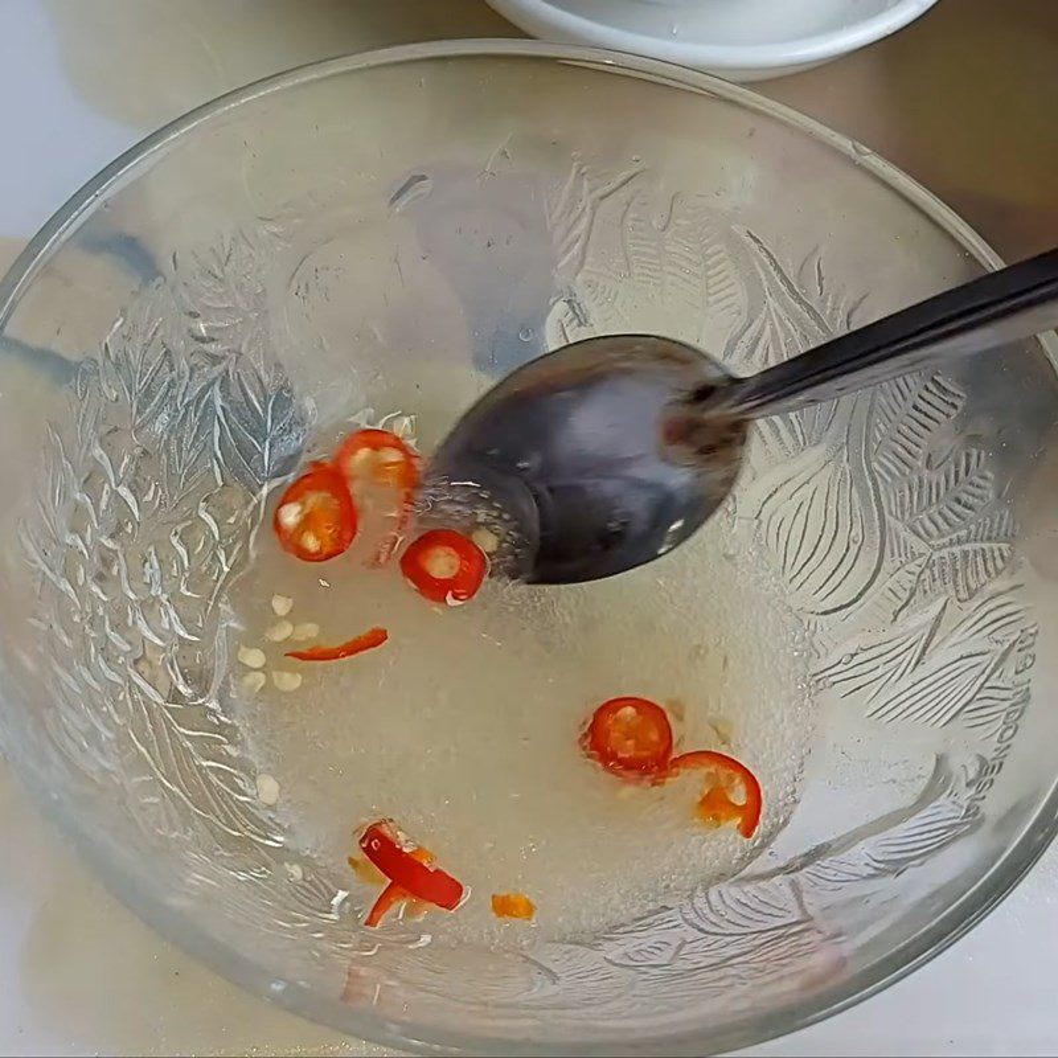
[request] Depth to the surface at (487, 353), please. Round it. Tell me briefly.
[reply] 14 inches, roughly.
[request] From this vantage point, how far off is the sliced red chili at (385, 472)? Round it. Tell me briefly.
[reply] Approximately 14 inches.
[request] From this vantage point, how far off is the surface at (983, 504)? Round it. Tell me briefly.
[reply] 13 inches, roughly.
